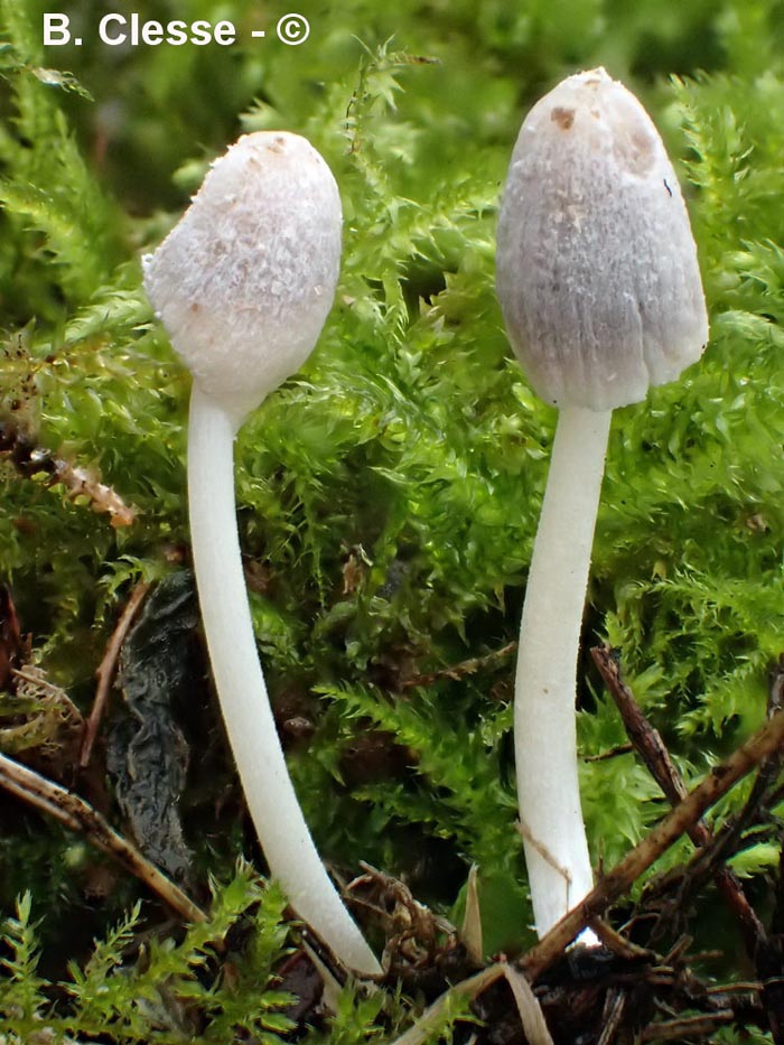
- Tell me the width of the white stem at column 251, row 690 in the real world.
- 2 millimeters
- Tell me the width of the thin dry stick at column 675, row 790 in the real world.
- 1 millimeter
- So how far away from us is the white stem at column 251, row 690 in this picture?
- 67 millimeters
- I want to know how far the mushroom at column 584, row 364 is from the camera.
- 61 millimeters
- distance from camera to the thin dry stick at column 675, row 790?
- 64 millimeters
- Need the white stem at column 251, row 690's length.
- 26 millimeters
